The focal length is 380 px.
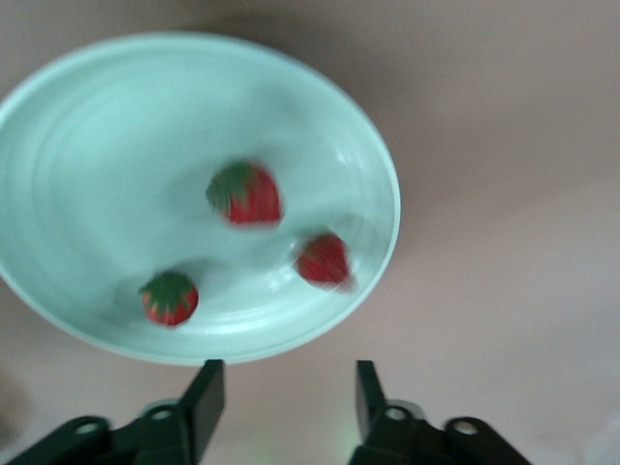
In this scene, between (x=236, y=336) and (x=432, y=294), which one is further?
(x=432, y=294)

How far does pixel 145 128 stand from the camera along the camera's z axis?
0.168 meters

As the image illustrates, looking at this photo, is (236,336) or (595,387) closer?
(236,336)

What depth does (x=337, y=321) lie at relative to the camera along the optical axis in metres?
0.245

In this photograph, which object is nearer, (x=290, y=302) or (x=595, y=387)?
(x=290, y=302)

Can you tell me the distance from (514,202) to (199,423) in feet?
0.730

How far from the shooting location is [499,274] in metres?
0.285

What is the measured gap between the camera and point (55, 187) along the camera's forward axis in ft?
0.569

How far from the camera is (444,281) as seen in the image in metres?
0.278

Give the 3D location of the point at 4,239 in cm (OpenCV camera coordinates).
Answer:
(-14.2, 0.1, 17.1)

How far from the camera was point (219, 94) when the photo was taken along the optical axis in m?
0.163

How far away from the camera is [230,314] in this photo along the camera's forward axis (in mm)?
247

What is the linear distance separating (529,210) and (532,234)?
0.081ft

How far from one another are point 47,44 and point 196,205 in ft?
0.293

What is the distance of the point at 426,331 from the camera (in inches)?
12.37

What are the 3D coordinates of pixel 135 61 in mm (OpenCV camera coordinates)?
(-68, -67, 142)

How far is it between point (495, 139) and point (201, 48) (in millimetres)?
162
